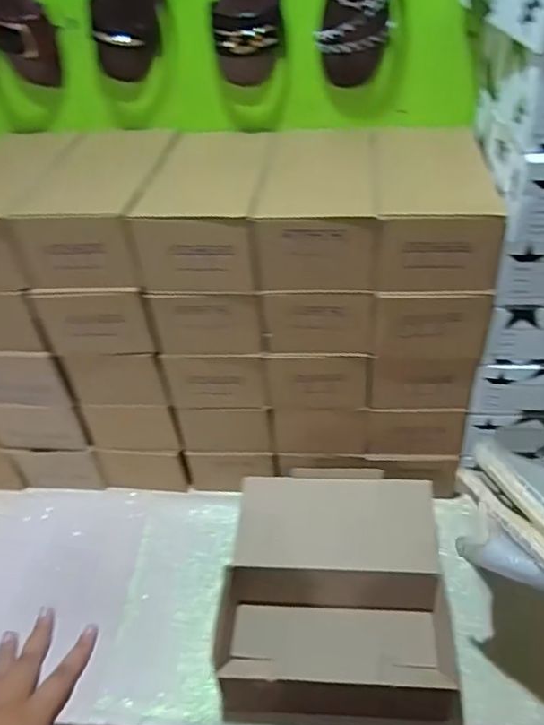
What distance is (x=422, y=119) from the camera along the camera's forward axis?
2.636 ft

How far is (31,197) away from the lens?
0.72 meters

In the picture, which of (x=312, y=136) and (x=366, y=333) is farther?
(x=312, y=136)

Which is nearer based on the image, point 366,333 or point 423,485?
point 366,333

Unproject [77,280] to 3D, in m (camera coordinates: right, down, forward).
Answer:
(-0.239, -0.100, 0.731)

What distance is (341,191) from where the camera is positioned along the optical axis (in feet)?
2.24

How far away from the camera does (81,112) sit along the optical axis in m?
0.88

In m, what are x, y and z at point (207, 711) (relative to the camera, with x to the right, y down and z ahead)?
(-0.080, 0.436, 0.720)

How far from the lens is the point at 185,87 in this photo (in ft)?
2.73

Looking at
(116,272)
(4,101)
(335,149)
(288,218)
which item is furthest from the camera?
(4,101)

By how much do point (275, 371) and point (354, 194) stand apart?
0.830ft

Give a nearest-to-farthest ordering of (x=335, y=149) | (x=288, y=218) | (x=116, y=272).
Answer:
(x=288, y=218), (x=116, y=272), (x=335, y=149)

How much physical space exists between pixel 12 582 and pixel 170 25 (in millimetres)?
853

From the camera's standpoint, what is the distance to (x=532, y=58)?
53.4 cm

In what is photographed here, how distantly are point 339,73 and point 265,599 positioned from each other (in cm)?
73.2

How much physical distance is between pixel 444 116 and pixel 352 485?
0.53m

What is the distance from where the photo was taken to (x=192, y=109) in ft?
2.79

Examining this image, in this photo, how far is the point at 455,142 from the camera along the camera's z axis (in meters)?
0.76

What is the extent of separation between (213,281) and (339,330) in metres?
0.17

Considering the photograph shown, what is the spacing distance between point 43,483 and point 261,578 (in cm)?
42.9

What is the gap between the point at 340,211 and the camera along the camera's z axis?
641mm

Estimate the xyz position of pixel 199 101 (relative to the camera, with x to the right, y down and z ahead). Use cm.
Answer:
(-10.2, -37.2, 83.9)

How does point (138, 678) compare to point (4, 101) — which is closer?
point (138, 678)
